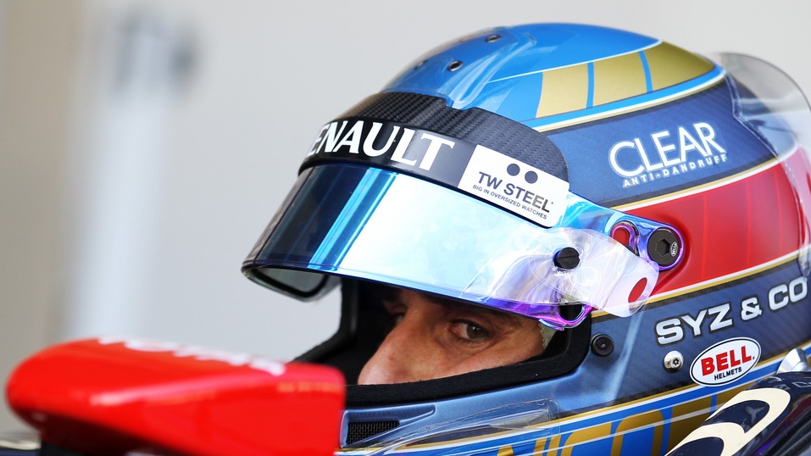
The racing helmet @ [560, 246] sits 104.0 centimeters from the camera.
